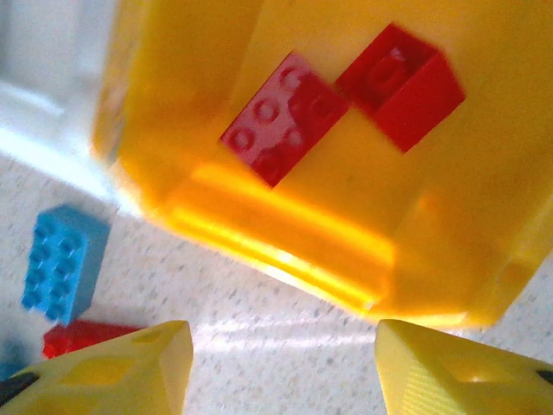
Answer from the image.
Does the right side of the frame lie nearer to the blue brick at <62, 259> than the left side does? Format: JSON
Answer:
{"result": "no"}
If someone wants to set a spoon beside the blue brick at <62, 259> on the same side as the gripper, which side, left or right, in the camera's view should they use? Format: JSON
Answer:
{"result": "right"}
